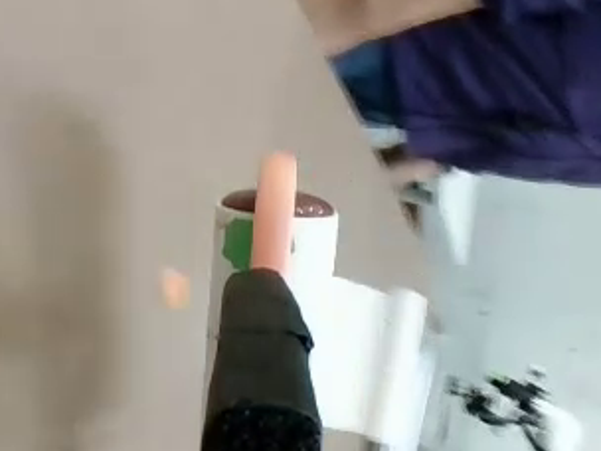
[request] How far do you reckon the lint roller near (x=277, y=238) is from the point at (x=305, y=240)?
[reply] 3.5 cm
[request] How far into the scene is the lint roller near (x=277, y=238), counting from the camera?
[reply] 17.9 cm
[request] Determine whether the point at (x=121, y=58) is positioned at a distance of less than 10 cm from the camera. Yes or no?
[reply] No
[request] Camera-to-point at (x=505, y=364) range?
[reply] 379.7 cm
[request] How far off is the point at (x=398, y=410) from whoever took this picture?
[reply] 49.4 cm
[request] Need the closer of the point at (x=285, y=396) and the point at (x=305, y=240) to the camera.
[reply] The point at (x=285, y=396)
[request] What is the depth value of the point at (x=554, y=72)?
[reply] 71.3 cm
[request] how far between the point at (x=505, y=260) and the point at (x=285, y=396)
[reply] 400.3 cm
